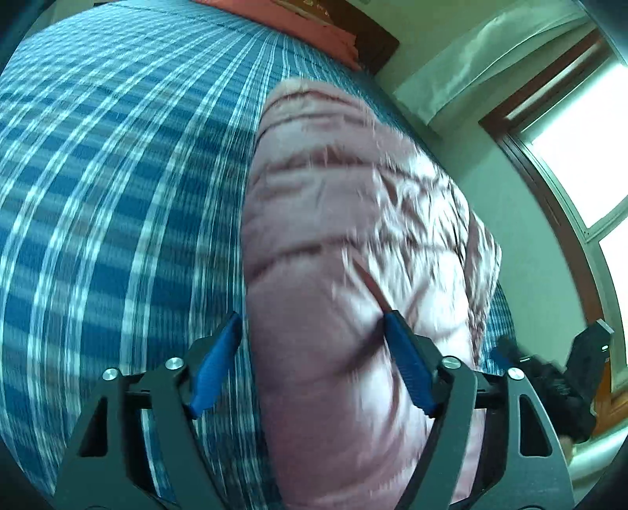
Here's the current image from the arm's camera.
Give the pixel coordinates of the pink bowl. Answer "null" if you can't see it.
null
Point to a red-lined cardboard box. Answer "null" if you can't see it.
null
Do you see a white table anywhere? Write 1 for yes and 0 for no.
0
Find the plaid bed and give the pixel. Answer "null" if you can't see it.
(117, 195)
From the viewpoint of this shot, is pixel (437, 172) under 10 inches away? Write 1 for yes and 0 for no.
1
